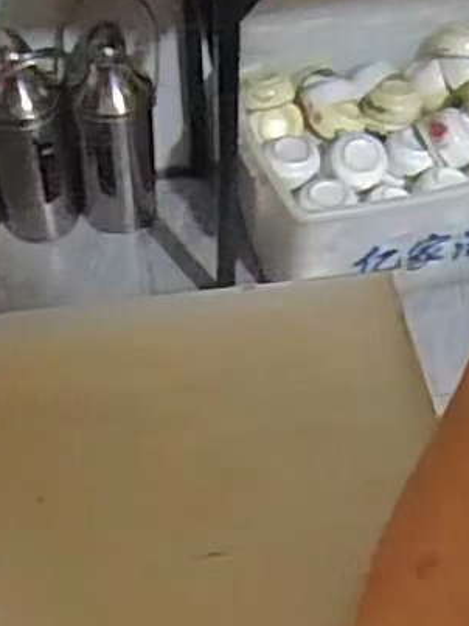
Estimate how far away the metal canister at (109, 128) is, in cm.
164.2
